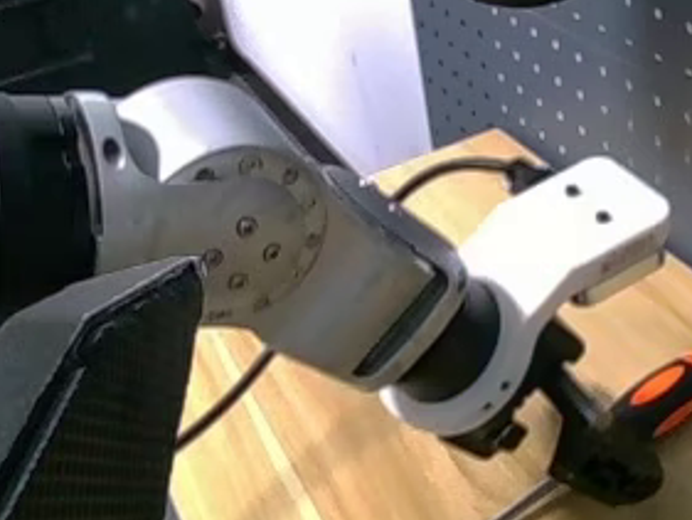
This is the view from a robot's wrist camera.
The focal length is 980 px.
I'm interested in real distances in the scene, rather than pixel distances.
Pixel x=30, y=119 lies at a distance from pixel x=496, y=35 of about 47.5 centimeters.
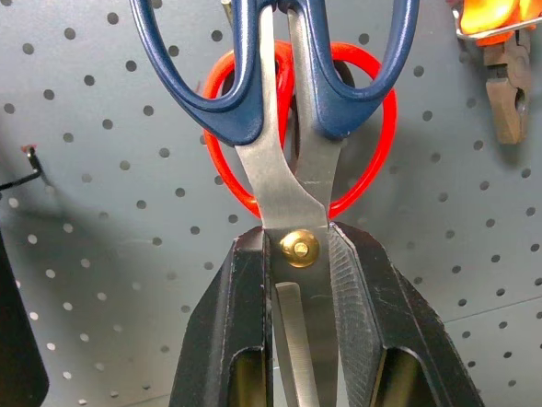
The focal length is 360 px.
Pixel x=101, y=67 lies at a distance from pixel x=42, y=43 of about 3.5 centimeters.
